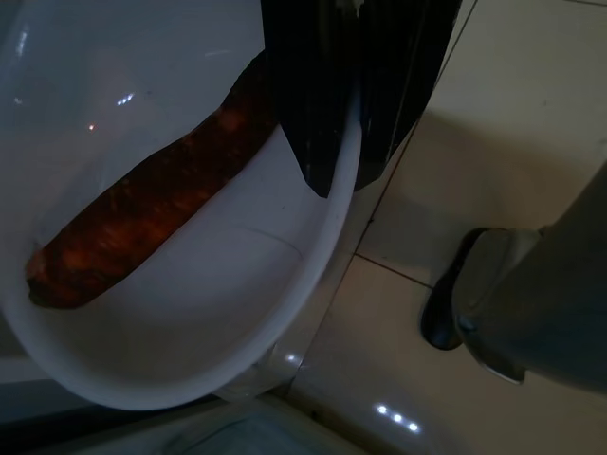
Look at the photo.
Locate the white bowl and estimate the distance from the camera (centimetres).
(190,332), 11.4 centimetres
